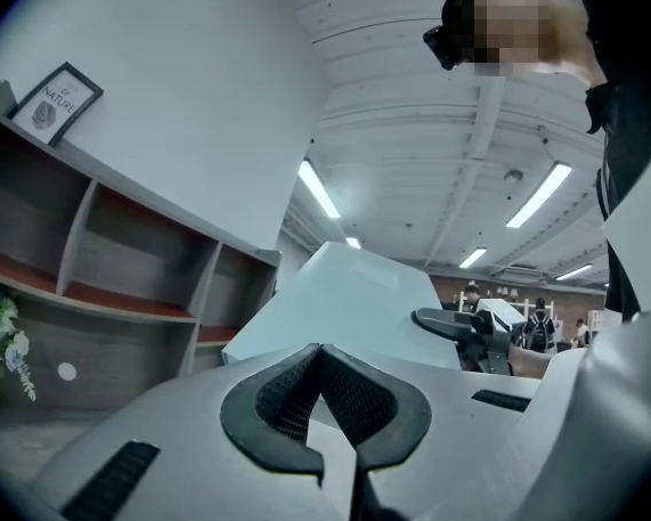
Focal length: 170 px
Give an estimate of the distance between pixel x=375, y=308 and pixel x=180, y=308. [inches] About 19.1 in apart.
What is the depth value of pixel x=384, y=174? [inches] It's about 83.8 in away.
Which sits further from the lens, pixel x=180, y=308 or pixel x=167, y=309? Pixel x=180, y=308.
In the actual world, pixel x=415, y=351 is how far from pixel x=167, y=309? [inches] Somewhere around 20.2 in.
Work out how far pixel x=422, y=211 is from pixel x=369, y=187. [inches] 40.7 in
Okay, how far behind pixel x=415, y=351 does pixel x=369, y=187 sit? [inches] By about 89.2 in.
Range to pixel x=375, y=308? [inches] Depth: 9.1 in.
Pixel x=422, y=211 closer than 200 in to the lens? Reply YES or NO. YES
